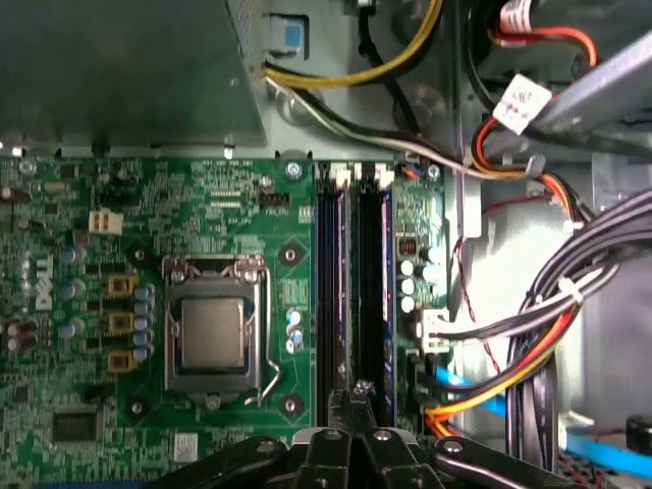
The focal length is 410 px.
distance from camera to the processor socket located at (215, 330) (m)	0.195
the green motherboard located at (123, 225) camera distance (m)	0.201
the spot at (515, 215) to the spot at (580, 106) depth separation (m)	0.101
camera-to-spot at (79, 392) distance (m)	0.196
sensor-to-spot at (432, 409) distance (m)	0.176
